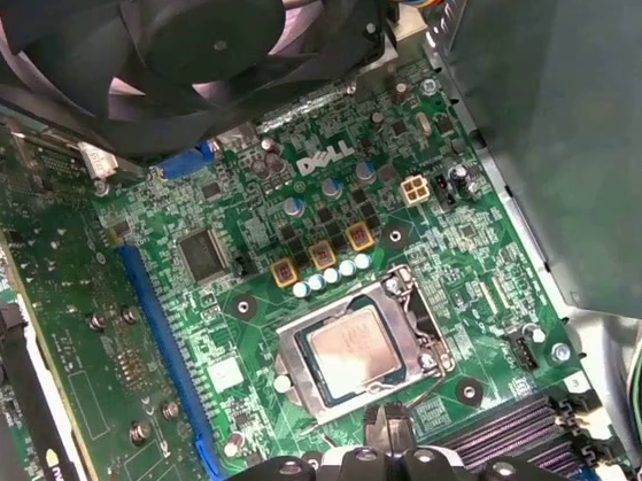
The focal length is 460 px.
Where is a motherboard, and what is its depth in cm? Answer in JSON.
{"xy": [299, 277], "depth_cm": 20.0}
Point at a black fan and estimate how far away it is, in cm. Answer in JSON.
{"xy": [151, 51], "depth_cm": 10.4}
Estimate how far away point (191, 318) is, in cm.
20.3
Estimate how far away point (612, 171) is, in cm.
12.8
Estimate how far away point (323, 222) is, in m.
0.20
